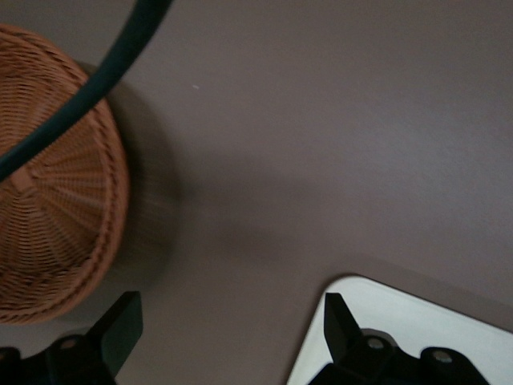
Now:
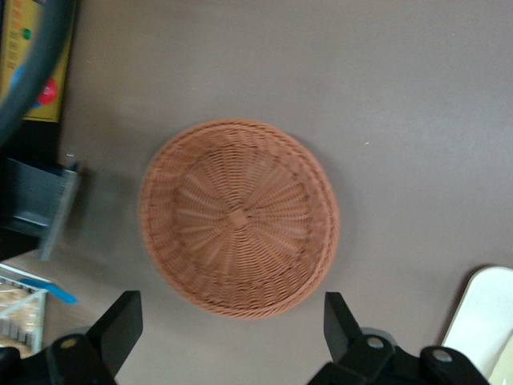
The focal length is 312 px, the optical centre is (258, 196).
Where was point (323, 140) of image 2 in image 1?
[140, 79]
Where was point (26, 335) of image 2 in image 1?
out of view
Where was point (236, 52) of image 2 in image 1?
out of view
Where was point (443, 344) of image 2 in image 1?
[287, 382]
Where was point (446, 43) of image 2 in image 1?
out of view
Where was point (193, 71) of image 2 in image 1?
out of view
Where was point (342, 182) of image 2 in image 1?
[163, 140]
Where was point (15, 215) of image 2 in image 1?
out of view
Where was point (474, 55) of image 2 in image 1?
out of view
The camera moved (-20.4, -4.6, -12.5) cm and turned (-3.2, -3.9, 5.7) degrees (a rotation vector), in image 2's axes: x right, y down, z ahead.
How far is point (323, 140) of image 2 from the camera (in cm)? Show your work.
In image 1: (140, 79)
Lens distortion: small
Without the rotation = (140, 79) rotated by (3.2, 3.9, -5.7) degrees = (150, 73)
Disparity in x = 150 - 323 = -173 px
Pixels from centre = 150 - 258 = -108 px
Depth = (focal length × move right - pixels from centre × move ahead) / disparity = (312 × (-20.4) - (-108) × (-12.5)) / (-173) = (-6364.8 - 1350) / (-173) = -7714.8 / (-173) = 44.6 cm
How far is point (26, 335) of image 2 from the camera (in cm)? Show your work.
In image 1: out of view, so can't triangulate
Depth by eye ≈ 62.1 cm
